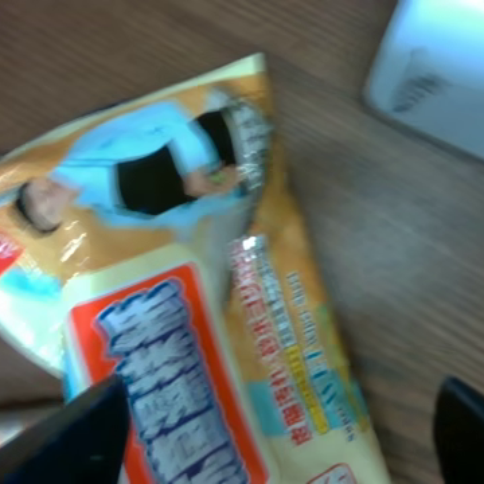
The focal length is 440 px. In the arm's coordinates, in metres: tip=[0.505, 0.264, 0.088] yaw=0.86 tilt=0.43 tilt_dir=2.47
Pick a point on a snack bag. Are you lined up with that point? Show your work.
Snack bag: at (114, 241)
Going straight down, the gripper lands at: (283, 337)
Gap right in the image ≈ -0.054 m
Gap up in the image ≈ 0.034 m
Image right, in the arm's axes = (cos(yaw), sin(yaw)) = (cos(0.86), sin(0.86)) = (0.652, 0.758)
Image up, in the arm's axes = (-sin(yaw), cos(yaw)) = (-0.758, 0.652)
Move = gap right × image right + gap up × image up = -0.054 × (0.652, 0.758) + 0.034 × (-0.758, 0.652) = (-0.061, -0.019) m
Goal = tip + move = (0.505, 0.264) + (-0.061, -0.019) = (0.444, 0.245) m
Distance to move = √((-0.061)² + (-0.019)²) = 0.064 m
Lined up (within 0.02 m)? 0.064 ≥ 0.02, so no
